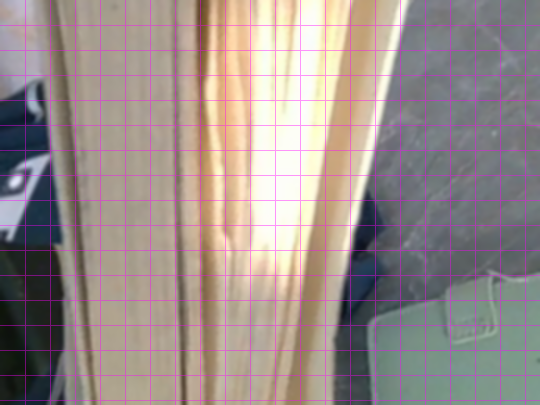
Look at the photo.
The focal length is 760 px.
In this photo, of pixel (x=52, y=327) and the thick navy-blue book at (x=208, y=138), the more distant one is pixel (x=52, y=327).
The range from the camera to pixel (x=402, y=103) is 18.3 inches.
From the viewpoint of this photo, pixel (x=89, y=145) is 2.2 inches away.
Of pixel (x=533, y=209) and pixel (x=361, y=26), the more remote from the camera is pixel (x=533, y=209).
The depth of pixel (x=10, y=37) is 24.7 inches.
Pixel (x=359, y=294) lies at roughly 15.4 inches from the camera.
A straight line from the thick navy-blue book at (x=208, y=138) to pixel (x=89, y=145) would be 0.4 inches long.
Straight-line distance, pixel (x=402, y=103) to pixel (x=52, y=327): 10.0 inches.
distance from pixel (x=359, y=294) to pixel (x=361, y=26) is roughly 13.3 inches
